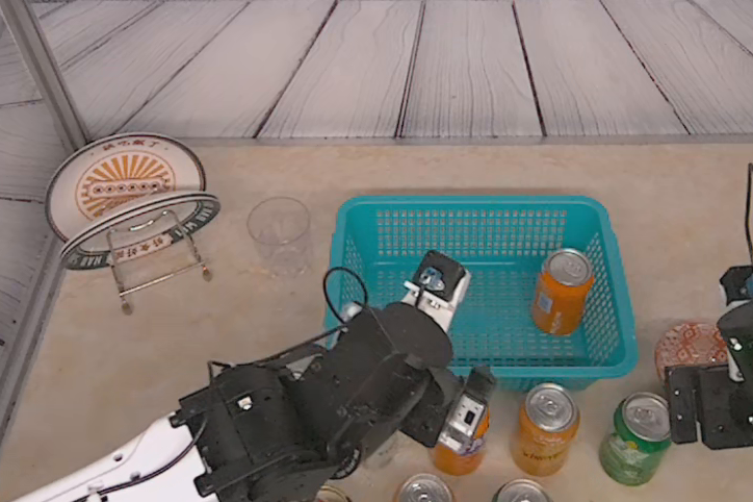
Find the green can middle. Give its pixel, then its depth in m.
(633, 449), 0.816 m
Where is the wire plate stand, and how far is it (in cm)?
(147, 247), 105.2 cm
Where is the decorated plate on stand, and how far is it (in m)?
(104, 180), 0.985 m
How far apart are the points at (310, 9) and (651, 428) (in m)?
0.688
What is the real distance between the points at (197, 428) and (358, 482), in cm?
45.9
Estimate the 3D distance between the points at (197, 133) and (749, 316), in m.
0.935
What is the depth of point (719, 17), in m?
1.099
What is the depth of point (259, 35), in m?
1.118
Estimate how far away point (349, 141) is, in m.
1.267
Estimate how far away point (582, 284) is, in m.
0.936
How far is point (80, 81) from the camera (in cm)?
117.9
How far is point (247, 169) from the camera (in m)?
1.208
